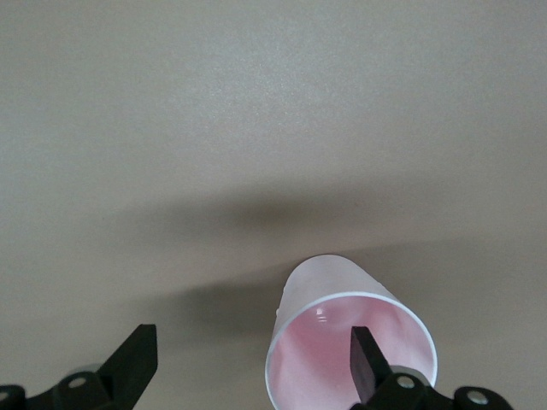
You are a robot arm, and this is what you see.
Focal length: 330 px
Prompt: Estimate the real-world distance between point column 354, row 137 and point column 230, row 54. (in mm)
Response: 88

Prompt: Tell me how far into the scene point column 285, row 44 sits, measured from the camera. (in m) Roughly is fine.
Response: 0.19

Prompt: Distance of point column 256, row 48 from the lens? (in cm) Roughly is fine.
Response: 19

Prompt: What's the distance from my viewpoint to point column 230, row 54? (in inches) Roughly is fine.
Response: 8

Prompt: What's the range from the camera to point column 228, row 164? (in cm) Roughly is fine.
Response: 20

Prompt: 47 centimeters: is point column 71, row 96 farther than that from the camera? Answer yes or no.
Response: No

